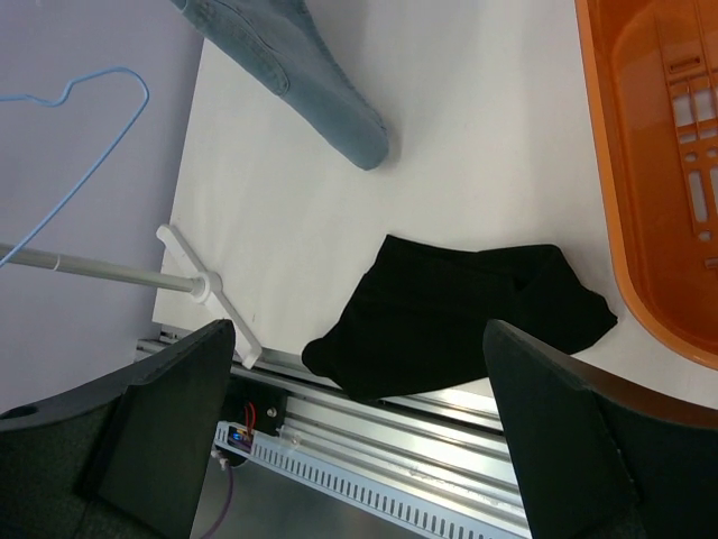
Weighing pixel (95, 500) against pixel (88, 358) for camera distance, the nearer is pixel (95, 500).
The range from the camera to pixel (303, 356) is 24 in.
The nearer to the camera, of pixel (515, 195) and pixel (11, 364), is pixel (515, 195).
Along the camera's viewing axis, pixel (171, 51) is 35 in out.
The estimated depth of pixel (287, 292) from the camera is 27 in.
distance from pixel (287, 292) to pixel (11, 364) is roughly 19 in
